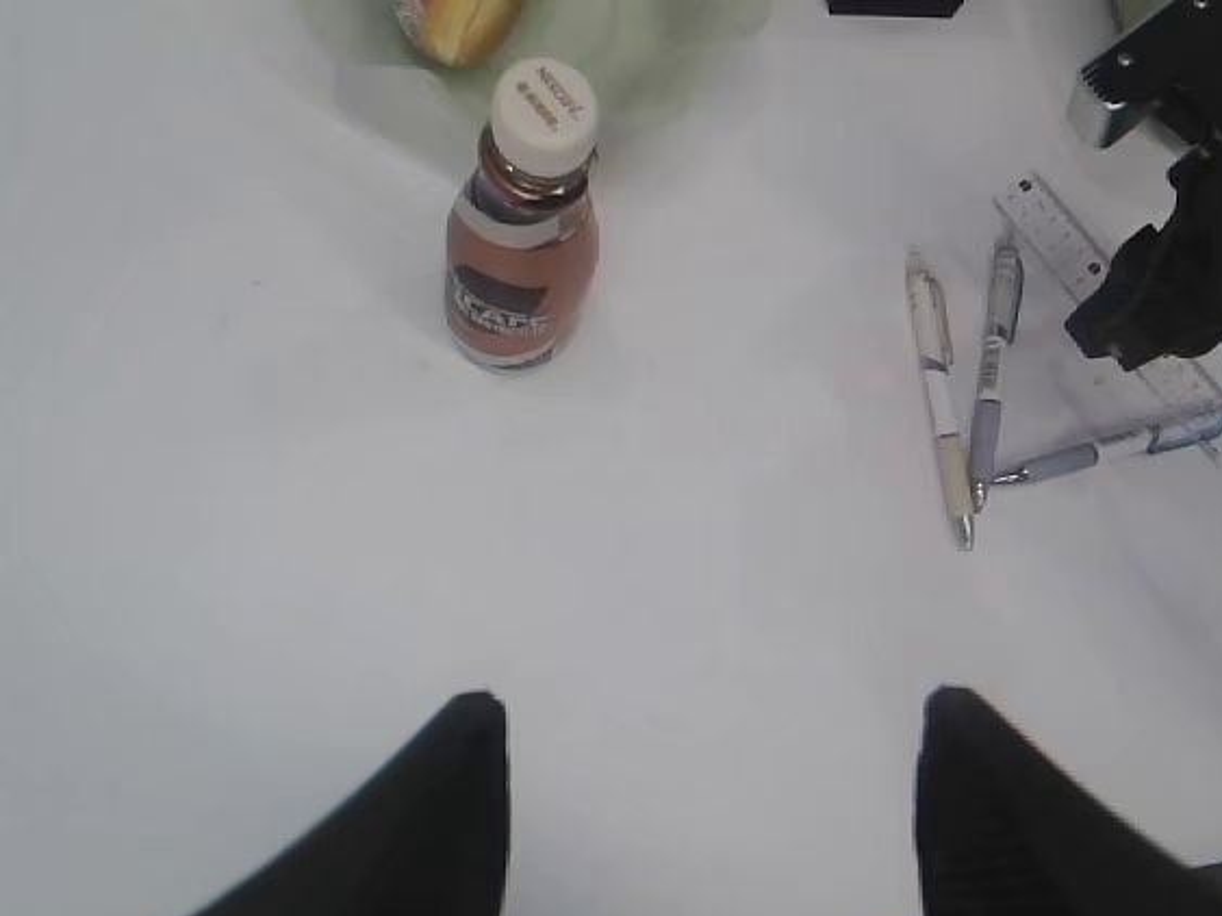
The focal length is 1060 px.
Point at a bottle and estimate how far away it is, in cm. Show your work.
Location: (524, 229)
Endpoints: (452, 212), (593, 217)
Apparent size = √((593 - 452)² + (217 - 212)²) = 141 px
Physical size ≈ 5.1 cm
Depth = focal length × physical size / apparent size = 1060 × 5.1 / 141 = 38.3 cm
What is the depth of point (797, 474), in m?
0.488
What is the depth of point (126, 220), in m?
0.445
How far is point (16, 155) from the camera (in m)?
0.441
